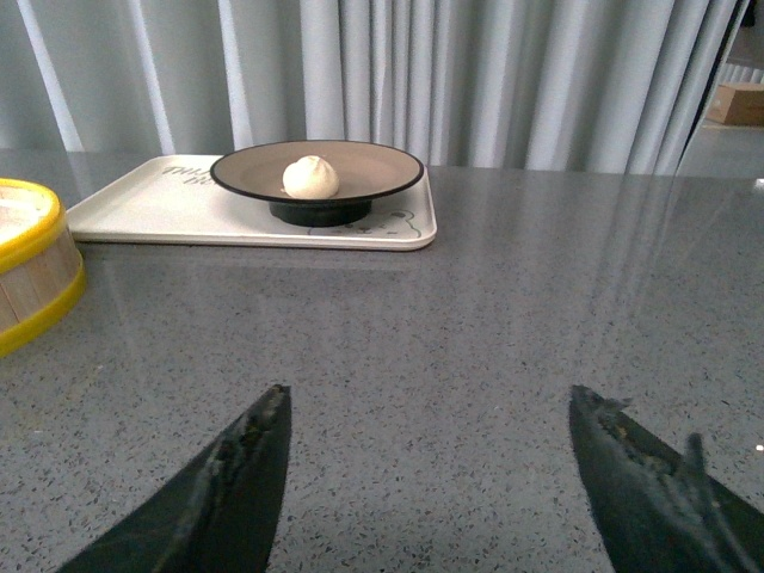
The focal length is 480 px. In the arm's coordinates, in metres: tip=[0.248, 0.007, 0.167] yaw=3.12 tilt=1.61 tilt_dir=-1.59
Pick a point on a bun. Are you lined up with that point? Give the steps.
Bun: pixel (312, 176)
Where the gripper would land if it went straight down: below the image
Offset right in the image ≈ -0.082 m
Offset up in the image ≈ 0.401 m
Image right, in the arm's axes = (cos(yaw), sin(yaw)) = (cos(3.12), sin(3.12)) = (-1.000, 0.022)
Image up, in the arm's axes = (-sin(yaw), cos(yaw)) = (-0.022, -1.000)
Move = offset right × image right + offset up × image up = -0.082 × (-1.000, 0.022) + 0.401 × (-0.022, -1.000) = (0.073, -0.403) m
Target = tip + move = (0.248, 0.007) + (0.073, -0.403) = (0.321, -0.396) m
Length of the move = √(0.073² + (-0.403)²) = 0.410 m
Lined up (within 0.02 m)? 0.410 ≥ 0.02, so no
